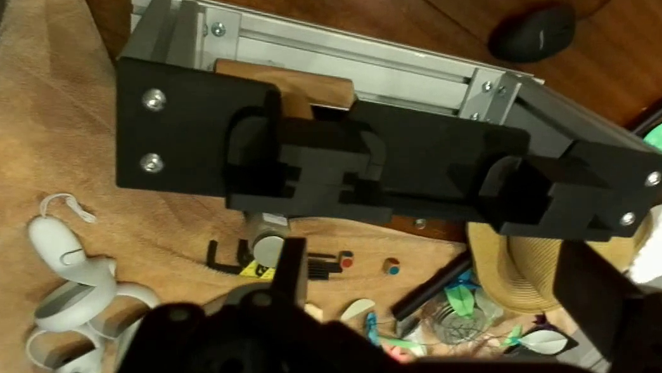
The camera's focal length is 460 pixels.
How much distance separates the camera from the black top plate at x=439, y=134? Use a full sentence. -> The camera sees the black top plate at x=439, y=134 at a depth of 31.9 cm.
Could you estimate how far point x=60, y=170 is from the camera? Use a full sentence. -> From where the picture was taken, point x=60, y=170 is about 53.7 cm away.
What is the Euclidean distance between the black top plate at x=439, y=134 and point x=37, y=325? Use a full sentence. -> The distance separating the black top plate at x=439, y=134 and point x=37, y=325 is roughly 62.0 cm.
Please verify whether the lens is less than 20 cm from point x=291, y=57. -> no
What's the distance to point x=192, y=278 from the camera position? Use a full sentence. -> Point x=192, y=278 is at a depth of 64.5 cm.
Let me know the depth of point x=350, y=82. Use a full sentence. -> Point x=350, y=82 sits 39.9 cm from the camera.
